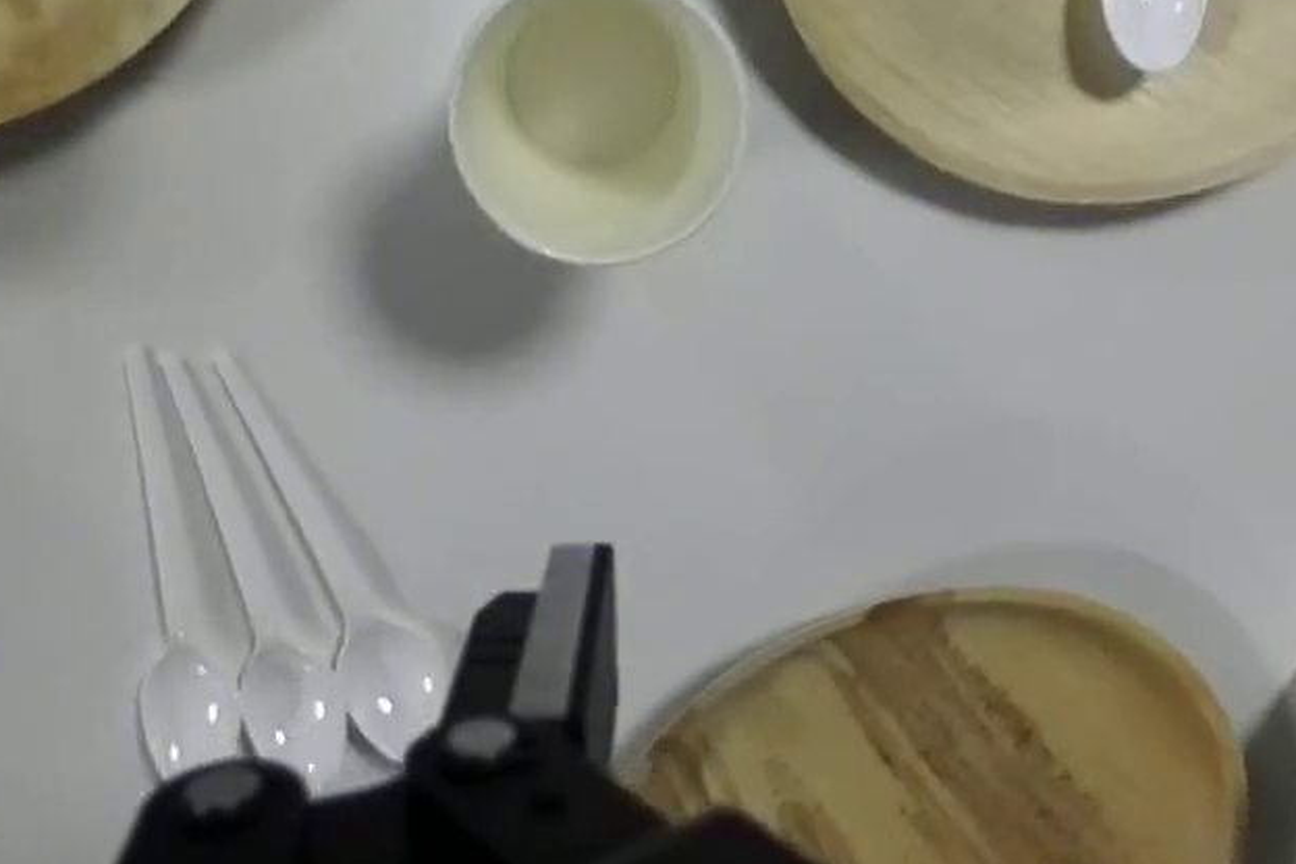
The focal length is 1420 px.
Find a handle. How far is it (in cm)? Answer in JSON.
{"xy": [279, 582], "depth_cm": 50.2}
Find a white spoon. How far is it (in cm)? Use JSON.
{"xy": [389, 655], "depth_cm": 50.8}
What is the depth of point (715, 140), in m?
0.409
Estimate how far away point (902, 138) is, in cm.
45.3
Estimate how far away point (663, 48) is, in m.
0.434
